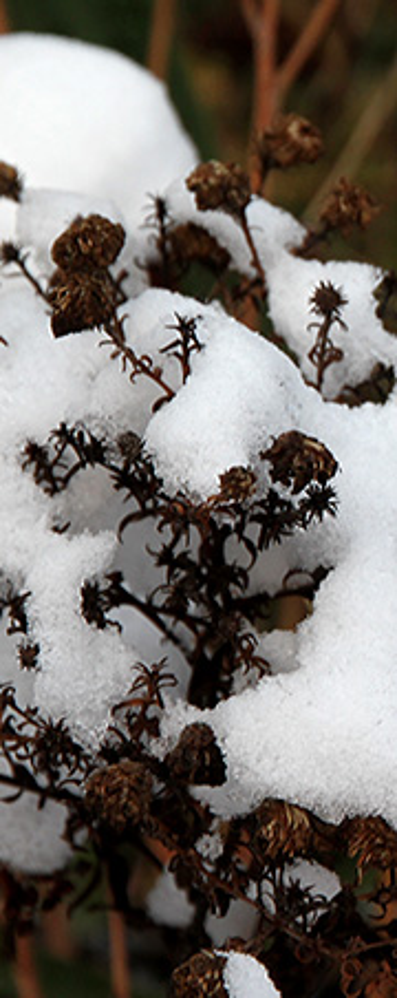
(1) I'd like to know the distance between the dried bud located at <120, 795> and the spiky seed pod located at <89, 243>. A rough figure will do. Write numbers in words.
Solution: Eleven centimetres.
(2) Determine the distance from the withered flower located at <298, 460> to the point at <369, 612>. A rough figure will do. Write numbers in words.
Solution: Four centimetres.
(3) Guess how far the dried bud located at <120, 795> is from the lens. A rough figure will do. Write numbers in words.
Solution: Thirty-five centimetres.
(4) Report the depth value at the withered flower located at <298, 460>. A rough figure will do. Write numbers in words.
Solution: Thirty-five centimetres.
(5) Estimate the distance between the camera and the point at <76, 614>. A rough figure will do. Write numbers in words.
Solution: Thirty-eight centimetres.
